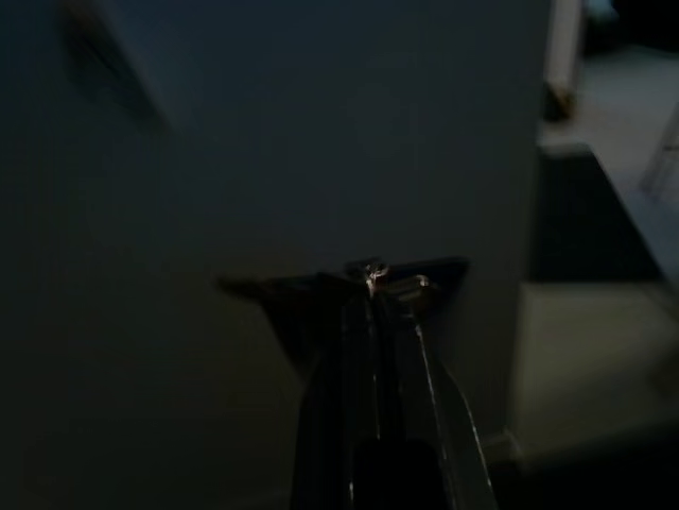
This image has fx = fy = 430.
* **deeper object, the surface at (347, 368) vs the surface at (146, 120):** The surface at (146, 120).
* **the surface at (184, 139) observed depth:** 36 cm.
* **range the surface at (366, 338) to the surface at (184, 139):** 33 cm.
